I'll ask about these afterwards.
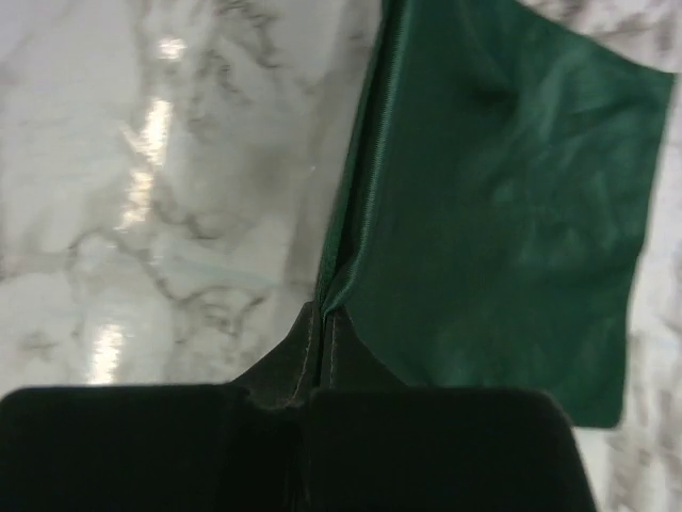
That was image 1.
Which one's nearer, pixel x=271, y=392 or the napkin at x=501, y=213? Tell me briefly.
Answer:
Pixel x=271, y=392, I think.
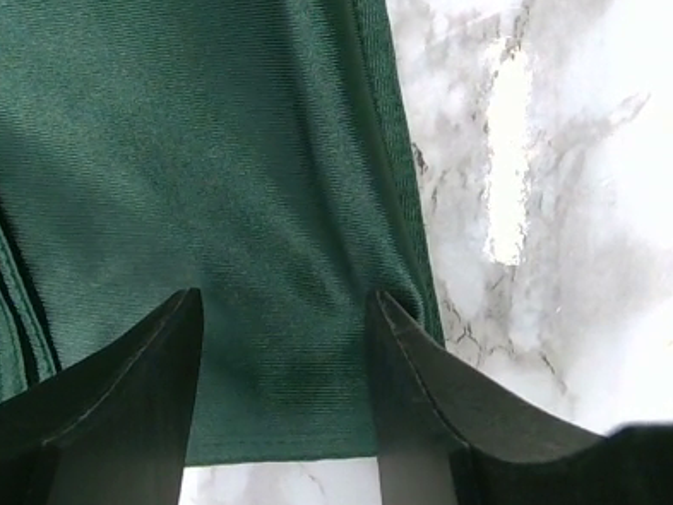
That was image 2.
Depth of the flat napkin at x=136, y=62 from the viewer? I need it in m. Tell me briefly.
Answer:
Estimated at 0.140 m.
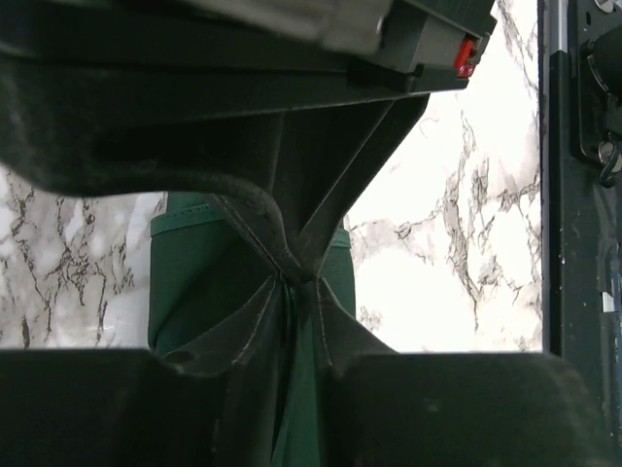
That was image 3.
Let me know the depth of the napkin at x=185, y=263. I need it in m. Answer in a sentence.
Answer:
The depth is 0.173 m.
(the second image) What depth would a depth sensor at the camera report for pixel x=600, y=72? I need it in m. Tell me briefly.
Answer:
0.146 m, roughly.
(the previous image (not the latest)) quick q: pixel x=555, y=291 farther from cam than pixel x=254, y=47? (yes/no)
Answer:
Yes.
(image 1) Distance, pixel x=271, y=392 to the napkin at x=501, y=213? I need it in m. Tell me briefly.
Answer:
0.223 m or so.
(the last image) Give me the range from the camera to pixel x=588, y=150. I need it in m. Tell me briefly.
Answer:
Close to 0.323 m.
